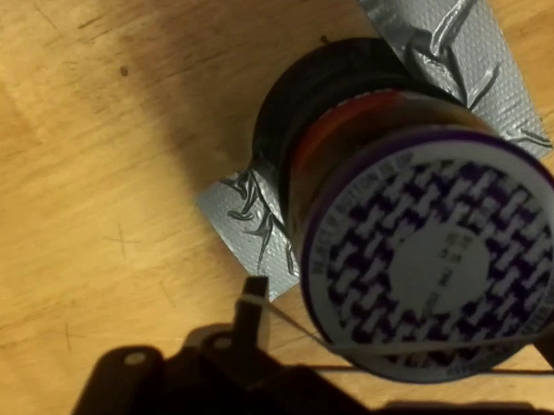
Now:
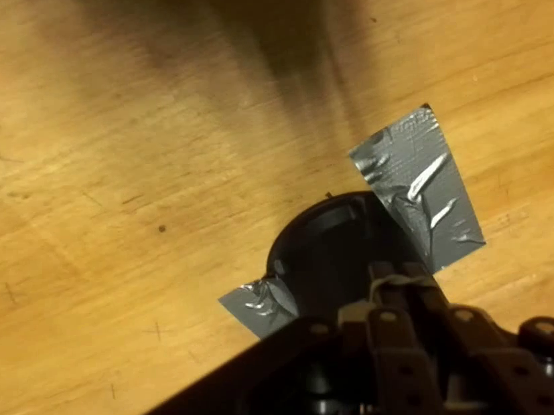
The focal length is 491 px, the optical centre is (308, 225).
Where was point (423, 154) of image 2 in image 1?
out of view
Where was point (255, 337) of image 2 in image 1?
[244, 271]
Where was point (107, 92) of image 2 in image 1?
out of view
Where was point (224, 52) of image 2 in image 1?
out of view
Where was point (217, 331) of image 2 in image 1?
[194, 253]
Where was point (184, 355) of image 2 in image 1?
[152, 284]
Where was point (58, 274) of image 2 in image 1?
[7, 129]
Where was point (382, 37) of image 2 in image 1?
out of view
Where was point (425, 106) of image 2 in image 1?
out of view
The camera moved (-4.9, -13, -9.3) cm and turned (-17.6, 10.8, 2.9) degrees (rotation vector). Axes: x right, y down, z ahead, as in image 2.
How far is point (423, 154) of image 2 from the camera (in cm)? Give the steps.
Match in image 1: out of view, so can't triangulate
Estimated depth ≈ 27.3 cm
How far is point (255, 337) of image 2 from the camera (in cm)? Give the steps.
Match in image 1: (244, 271)
Lens distortion: small
With the camera's turn undone = (244, 271) rotated by (17.6, -10.8, -2.9) degrees = (142, 123)
Disparity in y = 123 − 337 = -214 px
Pixels from centre = 123 − 225 = -102 px
Depth = (focal length × move down − pixels from centre × move ahead) ÷ disparity = (491 × (-13) − (-102) × (-9.3)) ÷ (-214) = (-6383 − 948.6) ÷ (-214) = -7331.6 ÷ (-214) = 34.3 cm
